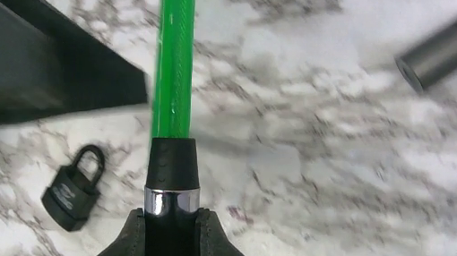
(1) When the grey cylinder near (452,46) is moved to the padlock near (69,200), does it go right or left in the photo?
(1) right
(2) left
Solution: (2) left
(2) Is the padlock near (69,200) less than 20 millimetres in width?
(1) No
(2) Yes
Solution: (1) No
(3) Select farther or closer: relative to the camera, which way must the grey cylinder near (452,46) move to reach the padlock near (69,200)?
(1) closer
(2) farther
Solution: (2) farther
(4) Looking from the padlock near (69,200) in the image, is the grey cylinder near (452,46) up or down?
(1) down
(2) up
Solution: (2) up
